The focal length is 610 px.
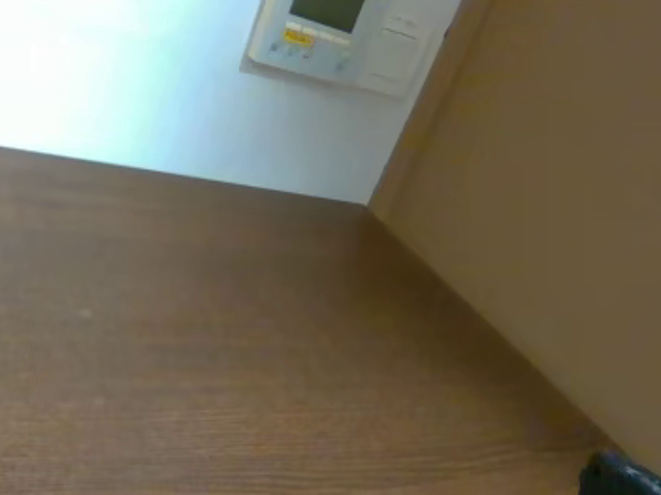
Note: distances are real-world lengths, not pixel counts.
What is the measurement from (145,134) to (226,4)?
153 millimetres

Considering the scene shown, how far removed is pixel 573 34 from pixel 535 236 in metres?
0.20

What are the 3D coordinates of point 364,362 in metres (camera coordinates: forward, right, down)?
(0.485, 0.025, 0.091)

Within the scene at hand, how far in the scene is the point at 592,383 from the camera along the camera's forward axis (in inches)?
22.35

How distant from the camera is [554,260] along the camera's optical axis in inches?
24.09

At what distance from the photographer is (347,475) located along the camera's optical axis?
1.201ft

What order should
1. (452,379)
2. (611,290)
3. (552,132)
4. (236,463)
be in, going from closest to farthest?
(236,463), (452,379), (611,290), (552,132)

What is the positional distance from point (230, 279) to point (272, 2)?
0.947 feet

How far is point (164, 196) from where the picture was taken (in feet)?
1.99

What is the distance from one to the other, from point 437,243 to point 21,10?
495mm

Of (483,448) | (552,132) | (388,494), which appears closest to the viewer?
(388,494)

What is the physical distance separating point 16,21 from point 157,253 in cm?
23.9

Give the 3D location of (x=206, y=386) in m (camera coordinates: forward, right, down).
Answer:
(0.382, -0.080, 0.089)

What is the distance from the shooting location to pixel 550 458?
478mm

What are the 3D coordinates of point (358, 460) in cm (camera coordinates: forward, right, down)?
(38.2, 1.7, 13.3)

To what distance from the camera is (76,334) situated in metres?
0.37

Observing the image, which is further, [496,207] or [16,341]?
[496,207]

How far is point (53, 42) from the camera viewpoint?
0.53 metres

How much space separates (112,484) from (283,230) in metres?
0.39

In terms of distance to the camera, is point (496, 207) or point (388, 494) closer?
point (388, 494)

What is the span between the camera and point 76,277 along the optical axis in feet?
1.40

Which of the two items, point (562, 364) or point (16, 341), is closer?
point (16, 341)

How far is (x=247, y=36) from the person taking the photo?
2.040 feet
